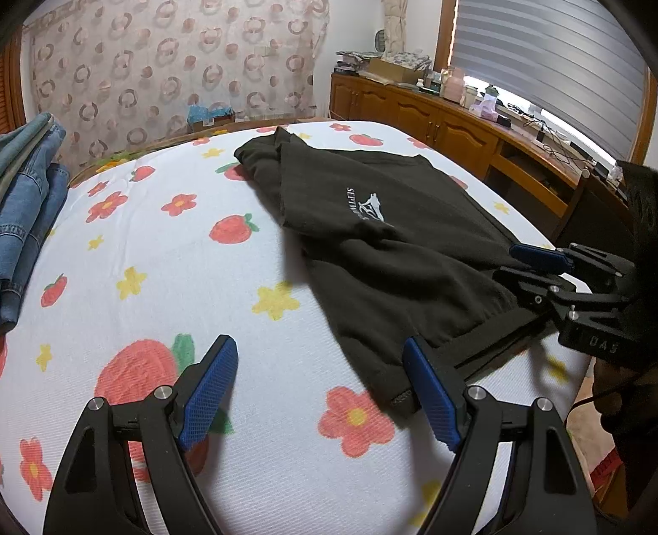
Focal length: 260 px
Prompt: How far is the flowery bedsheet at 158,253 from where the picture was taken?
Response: 0.151 metres.

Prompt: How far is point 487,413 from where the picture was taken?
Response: 0.059 metres.

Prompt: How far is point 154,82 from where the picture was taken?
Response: 1.095 metres.

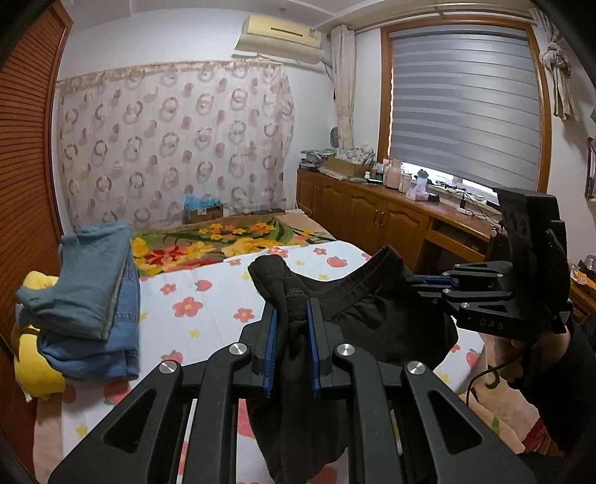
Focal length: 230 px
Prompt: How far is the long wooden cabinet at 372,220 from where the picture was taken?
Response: 1.570 metres.

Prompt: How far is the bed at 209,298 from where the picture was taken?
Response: 0.374 metres.

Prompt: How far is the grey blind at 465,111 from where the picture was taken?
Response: 1.047 metres.

